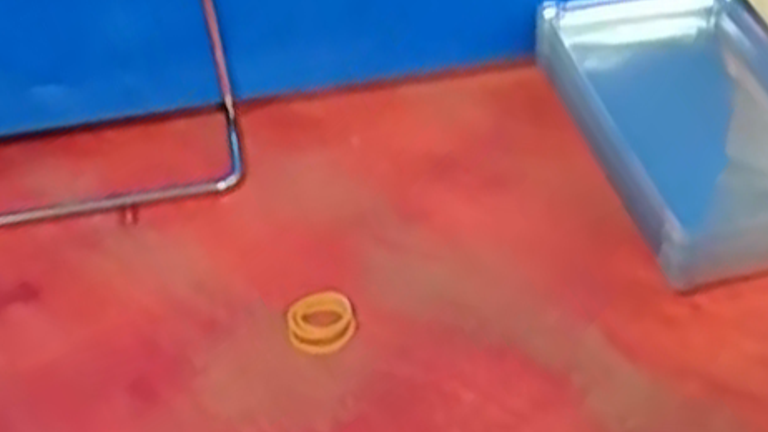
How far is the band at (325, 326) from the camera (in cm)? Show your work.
Edges: (286, 321), (356, 322)
Actual span: about 2.4 cm
Span in pixels = sqrt((356 - 286)^2 + (322 - 321)^2) = 70 px
Focal length: about 1170 px
Distance from the camera = focal length * actual span / span in pixels = 1170 * 2.4 / 70 = 40.1 cm
